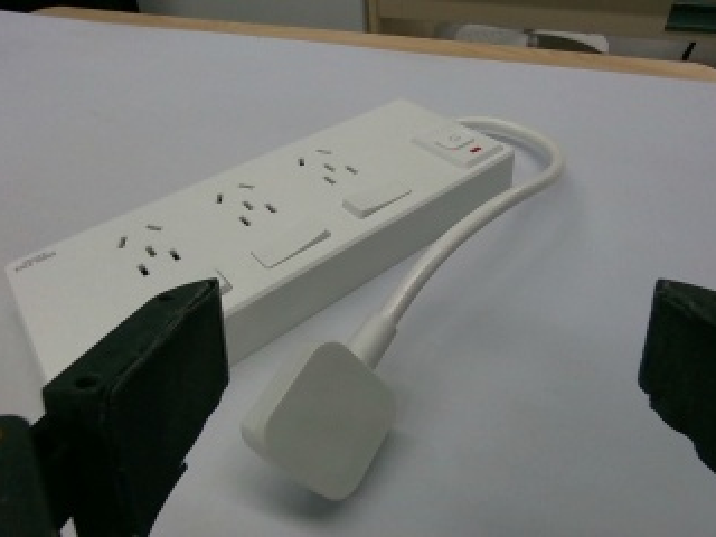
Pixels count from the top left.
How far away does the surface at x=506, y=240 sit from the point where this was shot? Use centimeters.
22.0 cm
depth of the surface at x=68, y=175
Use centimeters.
29.5 cm
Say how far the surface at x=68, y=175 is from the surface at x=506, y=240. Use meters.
0.253 m
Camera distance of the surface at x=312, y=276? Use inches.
7.4 in
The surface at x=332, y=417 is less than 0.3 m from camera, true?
Yes
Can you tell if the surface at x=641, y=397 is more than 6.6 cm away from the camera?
Yes
